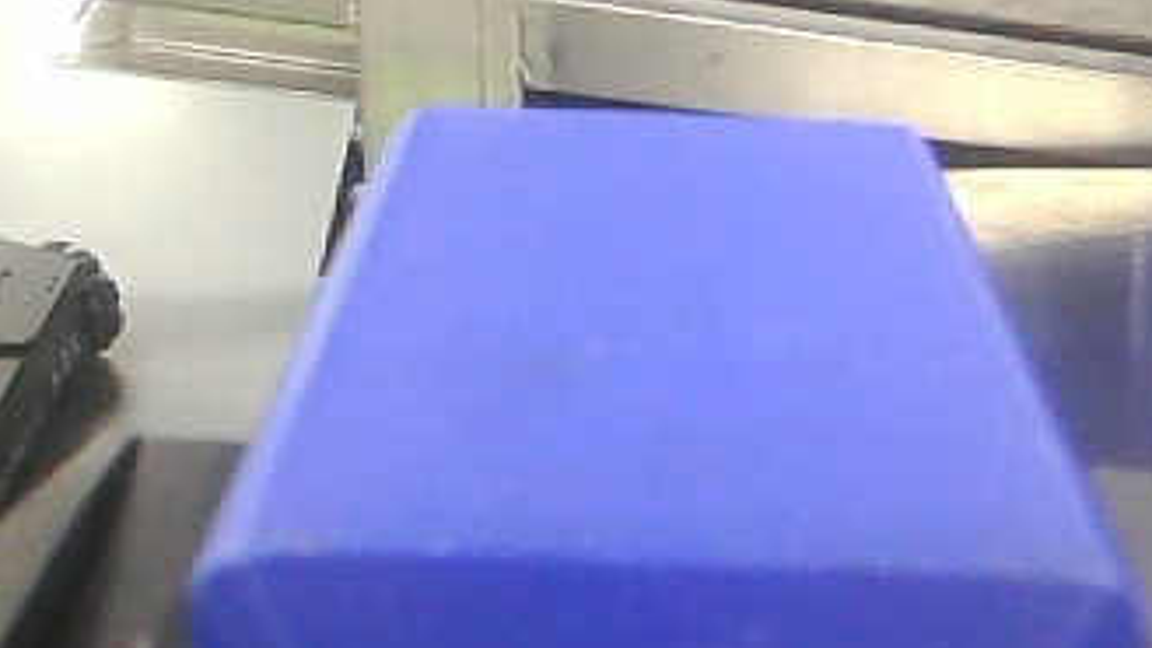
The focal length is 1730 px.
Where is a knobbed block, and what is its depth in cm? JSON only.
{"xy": [660, 453], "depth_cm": 8.2}
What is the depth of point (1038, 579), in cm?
7.1
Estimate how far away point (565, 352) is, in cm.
9.4
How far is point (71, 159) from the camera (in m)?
2.33
